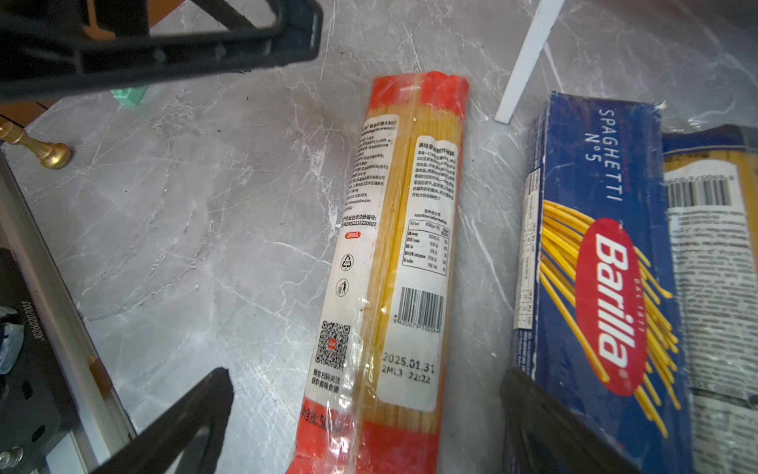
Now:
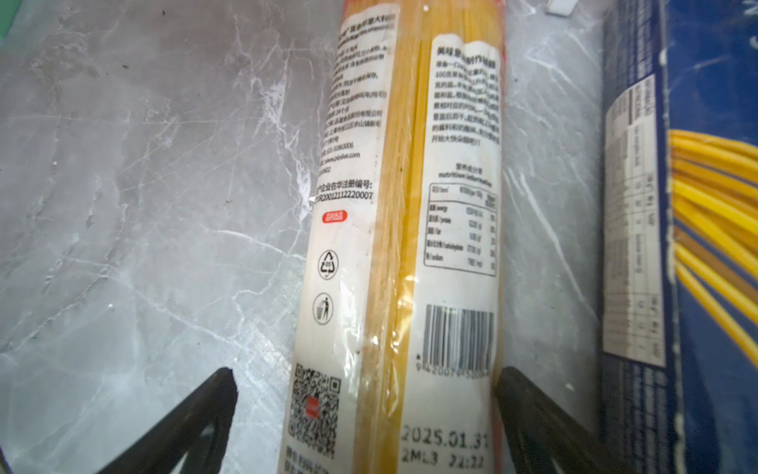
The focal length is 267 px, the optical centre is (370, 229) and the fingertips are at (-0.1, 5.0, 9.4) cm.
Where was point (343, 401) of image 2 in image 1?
[351, 338]
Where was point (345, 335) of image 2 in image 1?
[354, 301]
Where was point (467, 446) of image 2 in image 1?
[420, 368]
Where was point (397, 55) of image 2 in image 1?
[396, 145]
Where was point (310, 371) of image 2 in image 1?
[332, 324]
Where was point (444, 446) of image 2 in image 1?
[406, 367]
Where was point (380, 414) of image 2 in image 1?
[371, 346]
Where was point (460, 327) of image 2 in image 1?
[420, 300]
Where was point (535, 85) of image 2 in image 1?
[484, 165]
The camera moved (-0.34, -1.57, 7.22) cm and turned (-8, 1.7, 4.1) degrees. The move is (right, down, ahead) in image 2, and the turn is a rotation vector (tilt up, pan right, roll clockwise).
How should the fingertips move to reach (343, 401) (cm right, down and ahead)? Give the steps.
In image 1: (351, 338)
Lens distortion: small
With the camera's turn undone = (351, 338) rotated by (8, -1.7, -4.1) degrees = (350, 298)
Disparity in y = 298 - 401 = -103 px
Pixels from centre = 298 - 229 = 69 px
Depth = (focal length × move down - pixels from centre × move ahead) / disparity = (267 × (-1.57) - 69 × 7.22) / (-103) = (-419.19 - 498.18) / (-103) = -917.37 / (-103) = 8.9 cm
Right of the camera ≈ -0.9 cm
Down from the camera ≈ 5.4 cm
From the fingertips = (right, down, depth) - fingertips = (-0.9, 5.4, 8.9) - (-0.1, 5.0, 9.4) = (-0.8, 0.4, -0.5) cm
Between the fingers? yes
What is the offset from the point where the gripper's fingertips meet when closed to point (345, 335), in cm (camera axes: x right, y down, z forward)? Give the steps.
In image 1: (354, 301)
Lens distortion: small
With the camera's turn undone = (354, 301) rotated by (8, -1.7, -4.1) degrees = (350, 264)
Disparity in y = 264 - 335 = -71 px
Pixels from centre = 264 - 229 = 35 px
Depth = (focal length × move down - pixels from centre × move ahead) / disparity = (267 × (-1.57) - 35 × 7.22) / (-71) = (-419.19 - 252.7) / (-71) = -671.89 / (-71) = 9.5 cm
Right of the camera ≈ -0.9 cm
Down from the camera ≈ 3.5 cm
From the fingertips = (right, down, depth) - fingertips = (-0.9, 3.5, 9.5) - (-0.1, 5.0, 9.4) = (-0.8, -1.5, 0.1) cm
Between the fingers? maybe
